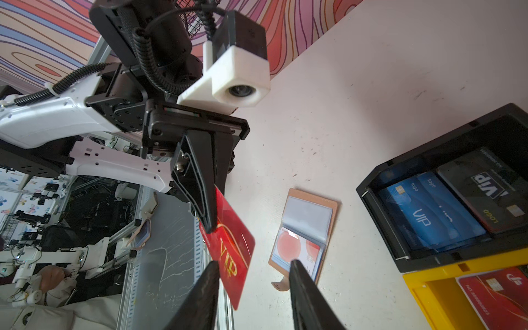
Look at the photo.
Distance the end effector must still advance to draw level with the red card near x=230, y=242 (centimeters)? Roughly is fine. around 3 cm
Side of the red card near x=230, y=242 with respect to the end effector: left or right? left
